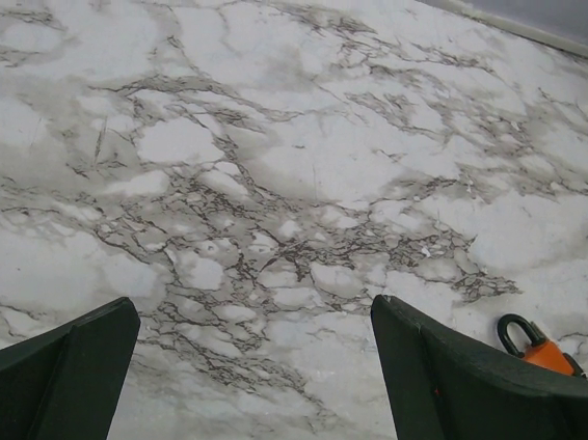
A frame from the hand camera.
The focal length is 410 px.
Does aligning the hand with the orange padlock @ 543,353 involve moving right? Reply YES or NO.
YES
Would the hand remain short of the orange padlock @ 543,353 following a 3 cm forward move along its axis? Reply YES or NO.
YES
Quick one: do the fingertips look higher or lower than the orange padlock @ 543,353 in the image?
higher
